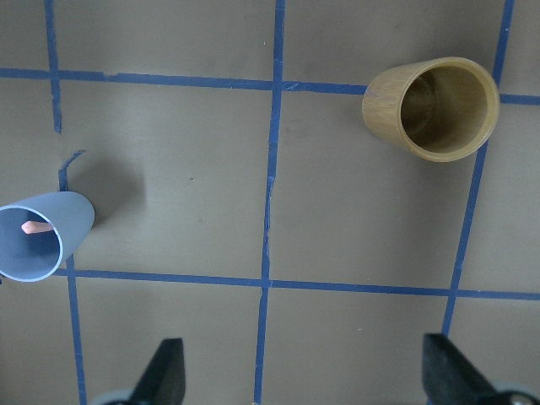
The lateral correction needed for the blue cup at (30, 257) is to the left.
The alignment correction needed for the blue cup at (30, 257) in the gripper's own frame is 27 centimetres left and 3 centimetres down.
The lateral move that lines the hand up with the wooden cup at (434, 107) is 16 centimetres right.
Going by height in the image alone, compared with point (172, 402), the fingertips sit higher.
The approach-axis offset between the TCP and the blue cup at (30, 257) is 25 centimetres.
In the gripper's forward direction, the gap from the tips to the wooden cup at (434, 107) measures 27 centimetres.
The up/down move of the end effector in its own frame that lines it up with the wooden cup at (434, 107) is 13 centimetres up.
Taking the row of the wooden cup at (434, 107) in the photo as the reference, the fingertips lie below it.
